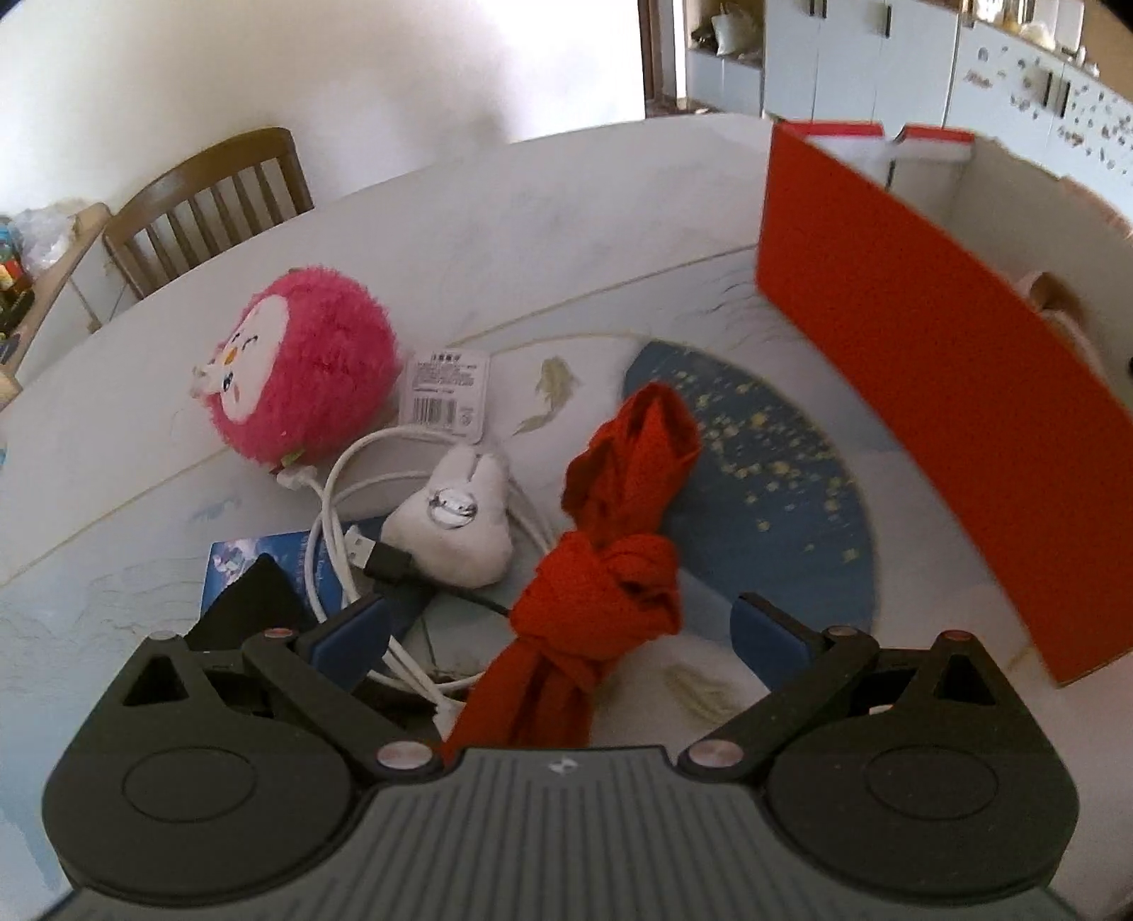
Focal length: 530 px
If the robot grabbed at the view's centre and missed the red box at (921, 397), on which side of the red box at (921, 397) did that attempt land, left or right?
left
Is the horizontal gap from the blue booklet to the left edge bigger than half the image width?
no
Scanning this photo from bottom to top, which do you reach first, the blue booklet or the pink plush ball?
the blue booklet
